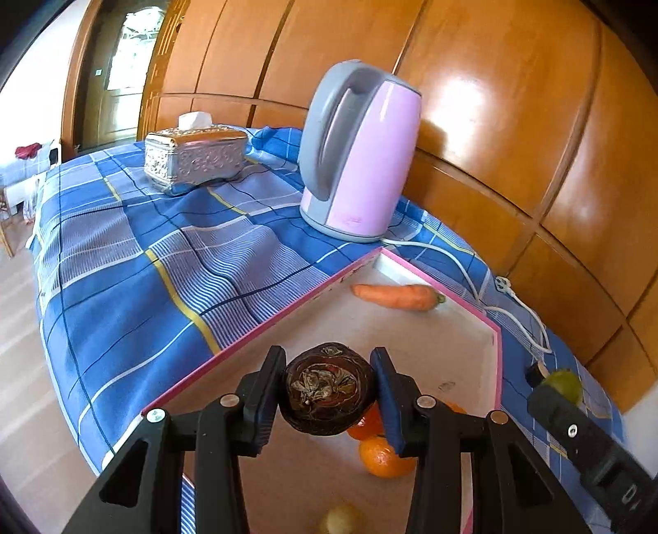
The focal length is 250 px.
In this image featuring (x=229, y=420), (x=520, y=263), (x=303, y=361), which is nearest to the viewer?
(x=229, y=420)

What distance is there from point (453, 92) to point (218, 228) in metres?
0.498

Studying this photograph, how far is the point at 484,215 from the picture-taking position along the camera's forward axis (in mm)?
422

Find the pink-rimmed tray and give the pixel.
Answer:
(263,328)

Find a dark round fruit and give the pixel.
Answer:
(327, 390)

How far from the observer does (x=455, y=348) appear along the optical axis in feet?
0.815

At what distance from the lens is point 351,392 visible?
0.293 ft

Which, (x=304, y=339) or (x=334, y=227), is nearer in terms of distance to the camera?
(x=304, y=339)

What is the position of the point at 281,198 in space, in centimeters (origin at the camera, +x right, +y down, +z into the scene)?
(-7.9, -15.2, 41.3)

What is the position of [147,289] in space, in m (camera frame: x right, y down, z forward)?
(-0.153, 0.003, 0.177)

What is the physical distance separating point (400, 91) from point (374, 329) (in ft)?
0.939

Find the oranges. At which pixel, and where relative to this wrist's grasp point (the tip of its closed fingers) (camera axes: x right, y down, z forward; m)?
[384, 457], offset (0.033, 0.062, -0.015)

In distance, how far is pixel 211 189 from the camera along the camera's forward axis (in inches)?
14.93

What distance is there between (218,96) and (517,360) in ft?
3.418

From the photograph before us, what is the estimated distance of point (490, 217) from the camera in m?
0.416

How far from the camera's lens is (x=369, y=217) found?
339mm

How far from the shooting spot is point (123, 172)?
1.175ft

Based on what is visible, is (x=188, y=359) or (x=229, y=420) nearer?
(x=229, y=420)

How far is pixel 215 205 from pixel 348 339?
0.283 m

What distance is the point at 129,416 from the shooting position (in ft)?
0.339
